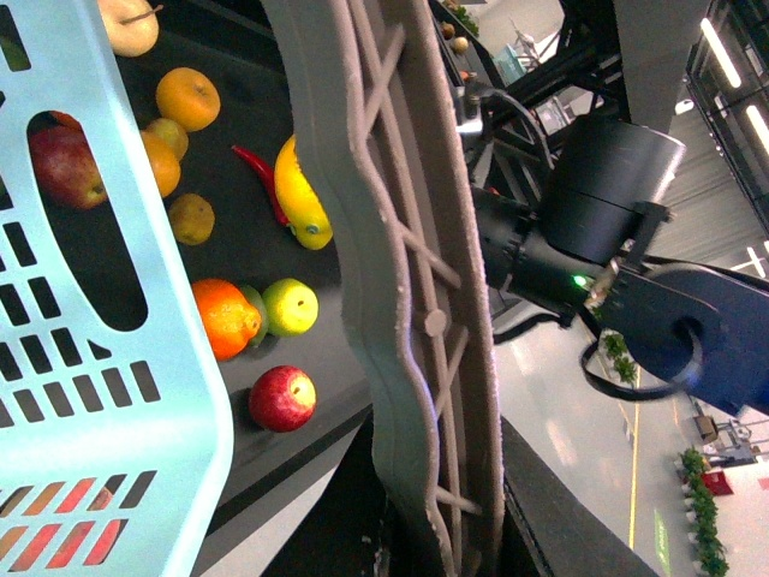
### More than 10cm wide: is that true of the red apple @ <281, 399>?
nope

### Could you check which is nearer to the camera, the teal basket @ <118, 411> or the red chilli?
the teal basket

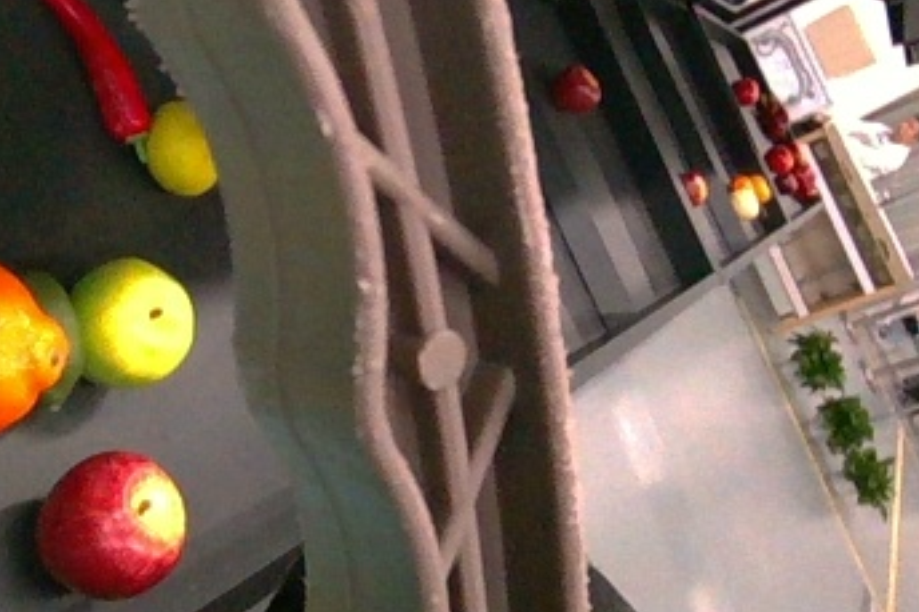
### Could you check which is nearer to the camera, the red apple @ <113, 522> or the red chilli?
the red apple

